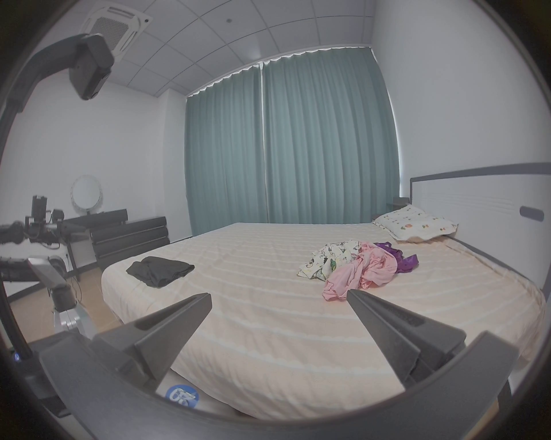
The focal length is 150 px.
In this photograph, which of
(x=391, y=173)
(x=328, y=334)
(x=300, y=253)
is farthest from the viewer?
(x=391, y=173)

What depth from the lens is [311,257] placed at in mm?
707

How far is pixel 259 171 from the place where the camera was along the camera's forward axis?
2013mm

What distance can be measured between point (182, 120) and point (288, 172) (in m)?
2.373

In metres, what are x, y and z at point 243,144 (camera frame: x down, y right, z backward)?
(-1.118, -0.462, -2.014)

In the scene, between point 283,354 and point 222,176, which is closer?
point 283,354

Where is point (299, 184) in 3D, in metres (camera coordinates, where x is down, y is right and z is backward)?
(-0.460, 0.311, -1.853)

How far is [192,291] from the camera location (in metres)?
0.453

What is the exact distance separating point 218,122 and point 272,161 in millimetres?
1232

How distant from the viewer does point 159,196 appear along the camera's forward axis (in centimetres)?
209.9

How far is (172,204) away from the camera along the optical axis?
2.264 metres

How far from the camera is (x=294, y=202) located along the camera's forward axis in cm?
191.7

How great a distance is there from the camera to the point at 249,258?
0.744 meters

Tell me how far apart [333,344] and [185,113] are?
3.643 metres

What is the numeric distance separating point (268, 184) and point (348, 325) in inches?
73.72

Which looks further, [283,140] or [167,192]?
[167,192]

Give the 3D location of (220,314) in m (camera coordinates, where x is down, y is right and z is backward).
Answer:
(0.259, -0.151, -0.356)

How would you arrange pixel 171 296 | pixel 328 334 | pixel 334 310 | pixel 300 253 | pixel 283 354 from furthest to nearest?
pixel 300 253
pixel 171 296
pixel 334 310
pixel 328 334
pixel 283 354

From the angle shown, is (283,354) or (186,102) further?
(186,102)

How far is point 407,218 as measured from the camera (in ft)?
2.916

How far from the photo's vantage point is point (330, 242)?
2.956ft

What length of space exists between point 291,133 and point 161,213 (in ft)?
7.878

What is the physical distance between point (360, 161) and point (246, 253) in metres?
1.663
